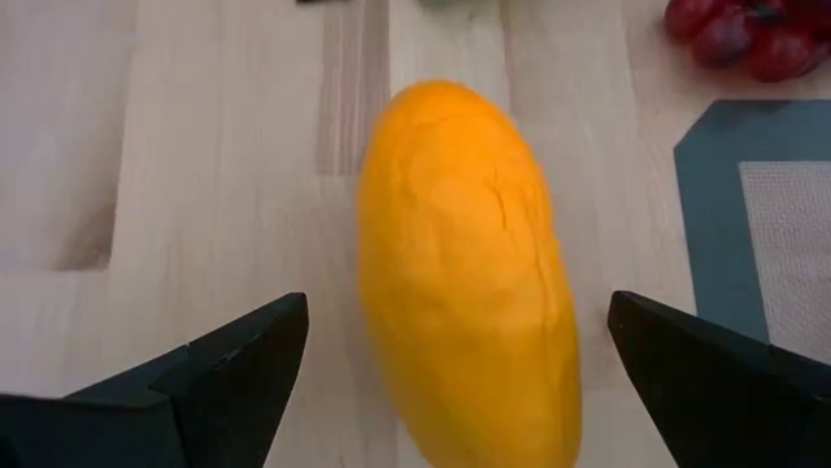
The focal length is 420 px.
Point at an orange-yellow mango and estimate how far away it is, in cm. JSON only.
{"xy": [470, 278], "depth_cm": 8.6}
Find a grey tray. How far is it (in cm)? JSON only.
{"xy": [708, 195], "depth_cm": 15.4}
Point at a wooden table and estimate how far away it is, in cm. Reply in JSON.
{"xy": [170, 144], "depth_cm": 14.6}
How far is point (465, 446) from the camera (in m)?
0.09
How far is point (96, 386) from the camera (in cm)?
6.1
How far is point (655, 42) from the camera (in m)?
0.17
